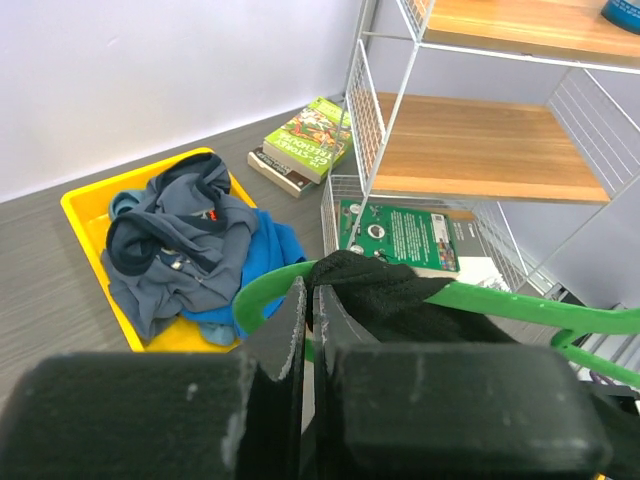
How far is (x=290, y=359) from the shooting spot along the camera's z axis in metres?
0.078

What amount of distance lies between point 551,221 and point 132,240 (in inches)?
27.51

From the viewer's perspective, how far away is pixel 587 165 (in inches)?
19.25

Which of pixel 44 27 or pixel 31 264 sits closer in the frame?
pixel 44 27

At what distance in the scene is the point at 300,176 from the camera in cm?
73.3

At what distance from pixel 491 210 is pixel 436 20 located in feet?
1.637

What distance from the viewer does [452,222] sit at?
71.7cm

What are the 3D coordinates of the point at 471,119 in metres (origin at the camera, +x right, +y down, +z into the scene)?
(0.201, -0.164, 0.521)

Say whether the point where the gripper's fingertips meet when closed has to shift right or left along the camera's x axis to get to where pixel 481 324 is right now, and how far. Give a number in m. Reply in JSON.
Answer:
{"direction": "right", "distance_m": 0.073}

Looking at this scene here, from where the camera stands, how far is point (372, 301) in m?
0.152

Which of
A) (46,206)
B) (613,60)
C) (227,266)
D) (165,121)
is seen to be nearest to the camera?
(613,60)

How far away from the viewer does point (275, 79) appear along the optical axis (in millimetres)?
817

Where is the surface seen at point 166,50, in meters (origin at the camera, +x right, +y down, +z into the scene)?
(-0.252, -0.313, 0.635)

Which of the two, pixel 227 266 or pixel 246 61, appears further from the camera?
pixel 246 61

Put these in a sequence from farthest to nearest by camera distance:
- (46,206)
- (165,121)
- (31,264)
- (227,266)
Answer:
(165,121) > (46,206) > (31,264) > (227,266)

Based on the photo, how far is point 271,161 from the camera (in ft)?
2.438

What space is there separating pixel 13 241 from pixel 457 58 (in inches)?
31.89

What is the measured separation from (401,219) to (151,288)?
408 millimetres

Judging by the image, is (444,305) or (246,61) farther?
(246,61)

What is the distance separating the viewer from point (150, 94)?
67.0cm

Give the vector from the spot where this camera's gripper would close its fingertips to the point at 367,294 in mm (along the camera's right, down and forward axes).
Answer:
(21, 2, 3)

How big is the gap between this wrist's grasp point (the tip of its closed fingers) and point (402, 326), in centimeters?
4.1

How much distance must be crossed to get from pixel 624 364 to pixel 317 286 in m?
0.696

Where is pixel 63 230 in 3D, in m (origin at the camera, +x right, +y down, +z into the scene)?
(-0.410, -0.018, 0.620)

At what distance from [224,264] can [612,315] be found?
419 millimetres

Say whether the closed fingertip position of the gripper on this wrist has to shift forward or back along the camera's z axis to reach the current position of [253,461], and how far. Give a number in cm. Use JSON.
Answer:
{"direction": "back", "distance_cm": 10.3}

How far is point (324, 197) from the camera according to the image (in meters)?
0.697
